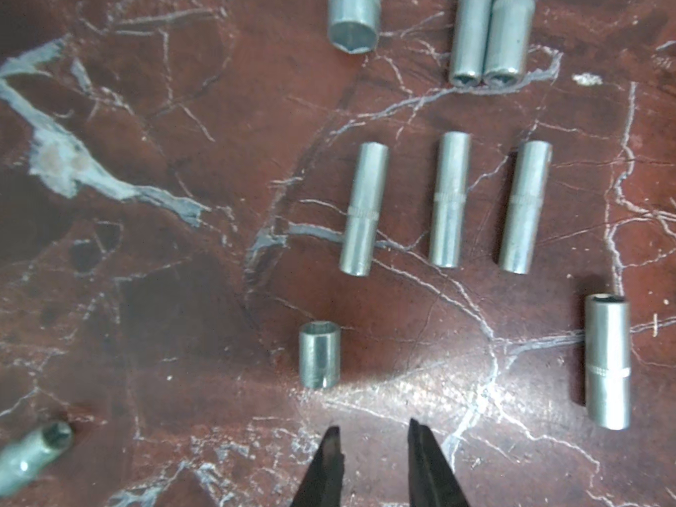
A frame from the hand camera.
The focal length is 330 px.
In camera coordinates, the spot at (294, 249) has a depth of 13.5 cm.
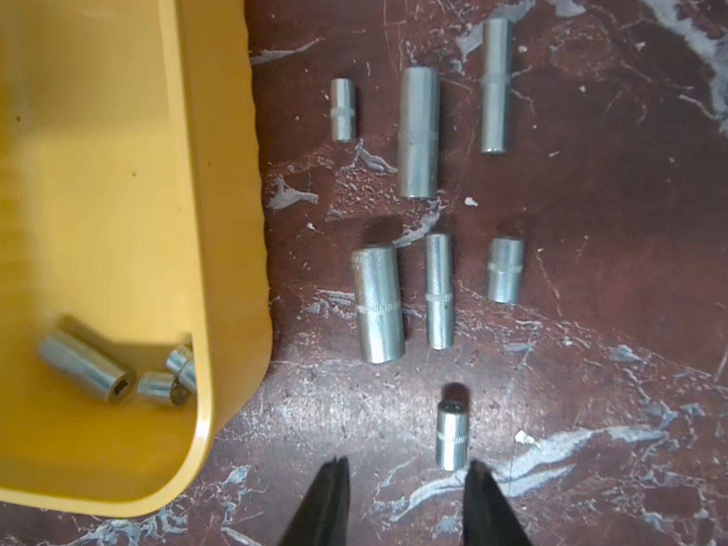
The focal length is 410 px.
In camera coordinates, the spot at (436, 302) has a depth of 17.8 cm.
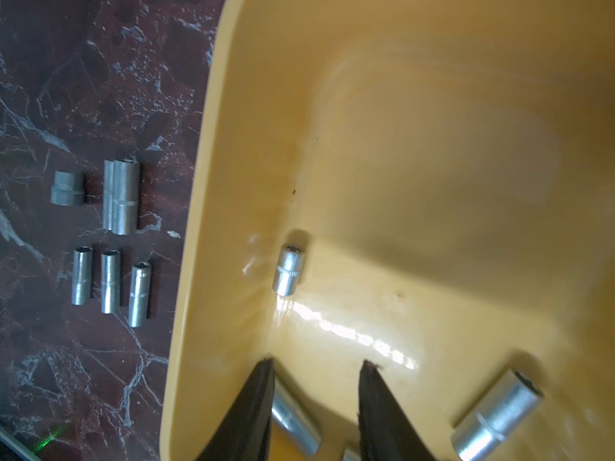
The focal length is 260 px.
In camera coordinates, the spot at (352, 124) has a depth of 13.0 cm.
